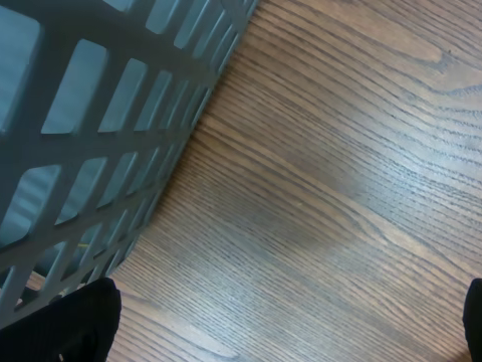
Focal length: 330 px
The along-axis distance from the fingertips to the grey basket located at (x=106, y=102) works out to 3cm.
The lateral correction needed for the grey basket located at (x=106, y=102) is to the left.
